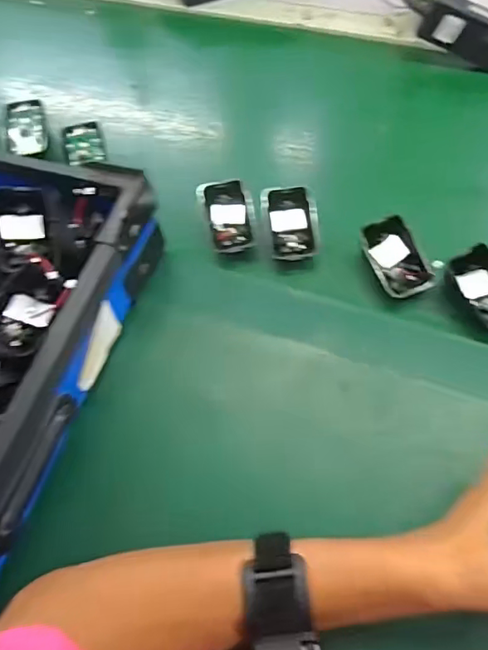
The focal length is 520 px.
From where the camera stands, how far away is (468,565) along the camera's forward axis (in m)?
0.288

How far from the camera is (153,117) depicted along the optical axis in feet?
1.947

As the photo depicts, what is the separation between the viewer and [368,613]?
0.981 feet

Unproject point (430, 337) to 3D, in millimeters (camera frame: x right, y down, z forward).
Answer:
(160, 9, 446)

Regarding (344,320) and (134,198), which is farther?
(344,320)

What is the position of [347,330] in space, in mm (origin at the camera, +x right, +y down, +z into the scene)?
(91, 3, 460)

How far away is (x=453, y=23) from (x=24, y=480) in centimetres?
61.2

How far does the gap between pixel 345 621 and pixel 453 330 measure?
0.245 meters

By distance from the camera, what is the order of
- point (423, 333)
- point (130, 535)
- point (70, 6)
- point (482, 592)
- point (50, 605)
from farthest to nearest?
point (70, 6) > point (423, 333) > point (130, 535) > point (50, 605) > point (482, 592)

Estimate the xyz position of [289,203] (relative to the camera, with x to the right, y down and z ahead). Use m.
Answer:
(0.042, -0.115, 0.471)

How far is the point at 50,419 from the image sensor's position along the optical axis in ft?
1.223

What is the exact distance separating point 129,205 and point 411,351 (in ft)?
0.870

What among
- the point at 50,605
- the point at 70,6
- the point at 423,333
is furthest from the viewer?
the point at 70,6

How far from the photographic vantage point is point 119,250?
0.394 meters

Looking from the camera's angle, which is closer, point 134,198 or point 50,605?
point 50,605

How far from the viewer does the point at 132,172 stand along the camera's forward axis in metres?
0.403

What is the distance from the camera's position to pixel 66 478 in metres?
0.398

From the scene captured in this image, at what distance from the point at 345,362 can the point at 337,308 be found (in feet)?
0.197

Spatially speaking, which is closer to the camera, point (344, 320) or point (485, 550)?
point (485, 550)

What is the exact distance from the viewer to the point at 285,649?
30.3 centimetres

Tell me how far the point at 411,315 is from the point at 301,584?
24.6 cm

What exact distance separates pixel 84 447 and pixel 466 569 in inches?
10.49

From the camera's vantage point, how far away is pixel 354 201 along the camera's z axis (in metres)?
0.823
